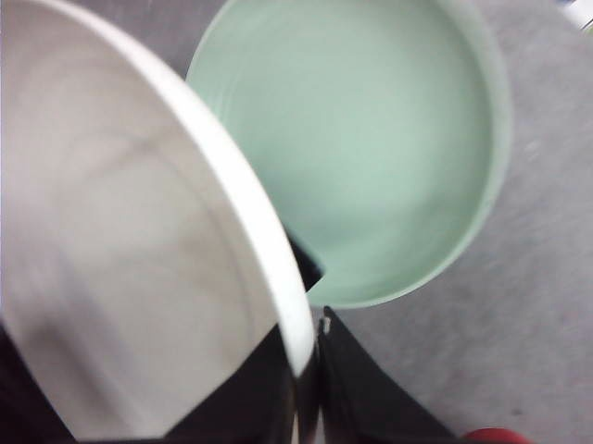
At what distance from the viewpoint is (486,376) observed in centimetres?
33.0

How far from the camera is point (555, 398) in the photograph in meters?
0.34

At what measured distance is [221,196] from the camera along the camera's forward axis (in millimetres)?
140

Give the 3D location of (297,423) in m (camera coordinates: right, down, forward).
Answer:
(-0.003, 0.048, 0.100)

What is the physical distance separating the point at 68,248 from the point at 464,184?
20.0 centimetres

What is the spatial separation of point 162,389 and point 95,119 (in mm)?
110

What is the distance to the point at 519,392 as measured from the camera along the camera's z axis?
13.07 inches

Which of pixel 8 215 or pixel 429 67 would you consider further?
pixel 429 67

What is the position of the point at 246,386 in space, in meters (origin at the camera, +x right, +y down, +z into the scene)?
(-0.012, 0.032, 0.082)

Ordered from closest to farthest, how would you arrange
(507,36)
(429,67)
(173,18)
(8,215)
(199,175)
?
1. (199,175)
2. (8,215)
3. (429,67)
4. (173,18)
5. (507,36)

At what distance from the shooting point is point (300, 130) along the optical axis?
27.9 cm

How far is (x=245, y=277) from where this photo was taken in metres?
0.14

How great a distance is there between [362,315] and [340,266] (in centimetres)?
6.3

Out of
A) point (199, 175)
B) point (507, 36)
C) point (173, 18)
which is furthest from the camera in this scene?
point (507, 36)

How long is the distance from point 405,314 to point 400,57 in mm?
193

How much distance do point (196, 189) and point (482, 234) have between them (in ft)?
1.03

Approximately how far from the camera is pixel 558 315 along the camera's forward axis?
0.37 meters

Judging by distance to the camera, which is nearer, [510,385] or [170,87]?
[170,87]

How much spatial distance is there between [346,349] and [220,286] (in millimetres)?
63

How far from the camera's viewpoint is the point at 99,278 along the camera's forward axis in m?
0.18

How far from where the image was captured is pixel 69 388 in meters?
0.21

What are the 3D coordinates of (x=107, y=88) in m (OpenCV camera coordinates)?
(-0.069, -0.046, 0.146)

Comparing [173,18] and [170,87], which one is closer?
[170,87]
